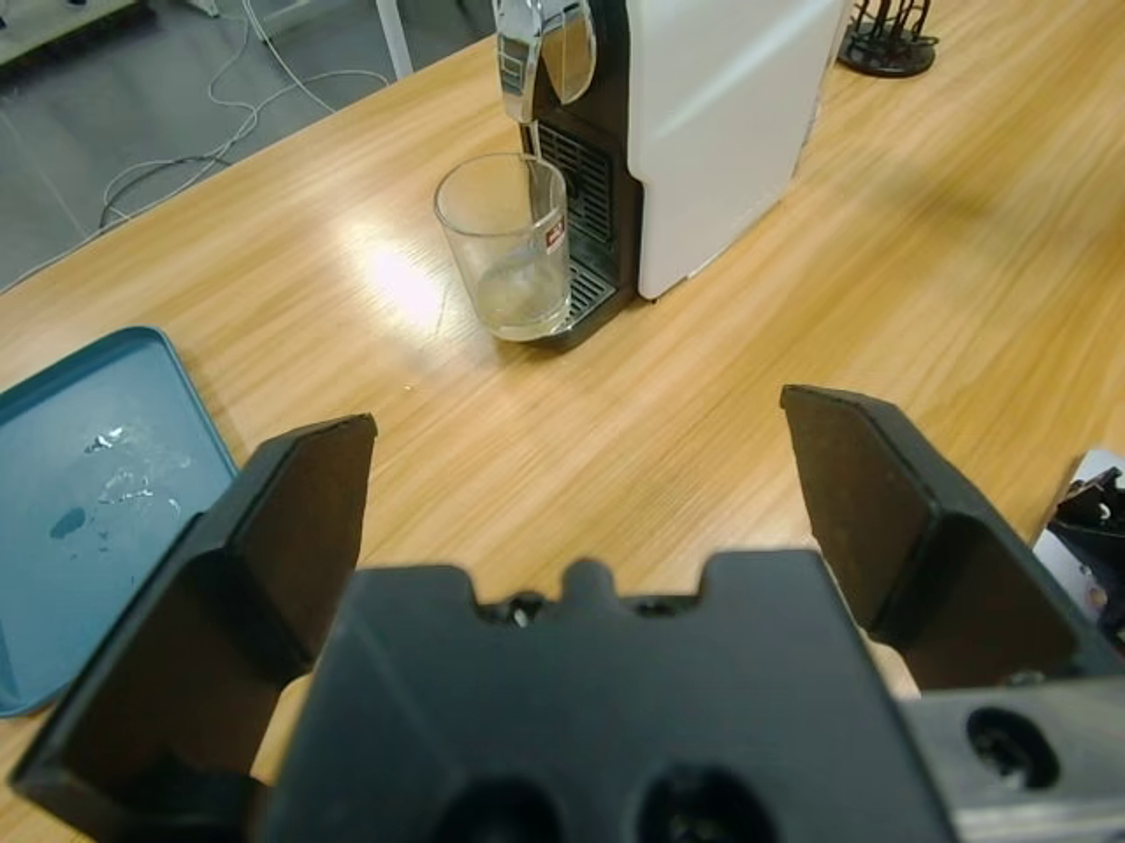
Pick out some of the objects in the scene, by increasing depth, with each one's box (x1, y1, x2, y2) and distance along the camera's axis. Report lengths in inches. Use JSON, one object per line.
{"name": "black plastic part", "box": [264, 551, 953, 843], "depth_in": 1.8}
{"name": "black plastic part", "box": [11, 416, 376, 841], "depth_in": 2.4}
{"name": "black plastic part", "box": [782, 386, 1123, 688], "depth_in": 3.0}
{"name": "black plastic part", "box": [534, 0, 643, 349], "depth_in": 10.8}
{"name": "white coffee machine", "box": [494, 0, 849, 348], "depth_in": 10.9}
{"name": "clear glass mug", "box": [434, 153, 571, 341], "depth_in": 13.1}
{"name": "blue tray", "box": [0, 327, 236, 717], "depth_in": 13.4}
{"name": "black wire rack", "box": [838, 0, 937, 77], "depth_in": 21.2}

